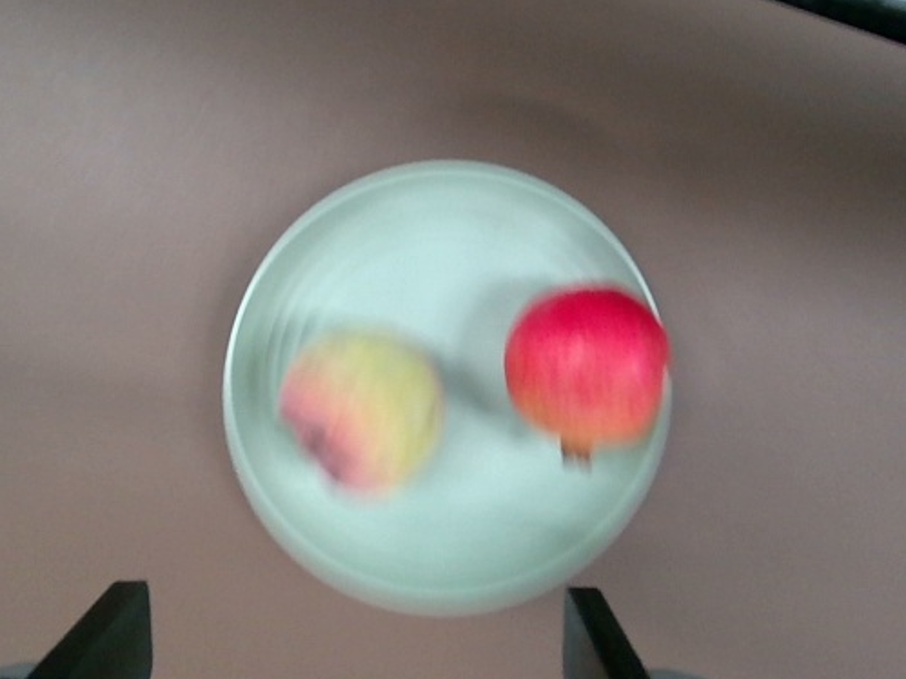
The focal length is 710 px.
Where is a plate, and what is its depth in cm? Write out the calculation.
Position in the image: (431, 251)
Edges: (401, 165), (486, 611)
Apparent size = sqrt((486 - 401)^2 + (611 - 165)^2) = 454 px
Physical size: about 25.5 cm
Distance from the camera = focal length * physical size / apparent size = 710 * 25.5 / 454 = 39.9 cm
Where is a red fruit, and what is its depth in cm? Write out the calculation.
Position in the image: (583, 347)
Edges: (557, 292), (621, 444)
Apparent size = sqrt((621 - 557)^2 + (444 - 292)^2) = 165 px
Physical size: about 8.0 cm
Distance from the camera = focal length * physical size / apparent size = 710 * 8.0 / 165 = 34.4 cm
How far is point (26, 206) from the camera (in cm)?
37.1
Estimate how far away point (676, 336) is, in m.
0.392
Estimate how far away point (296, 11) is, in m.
0.366
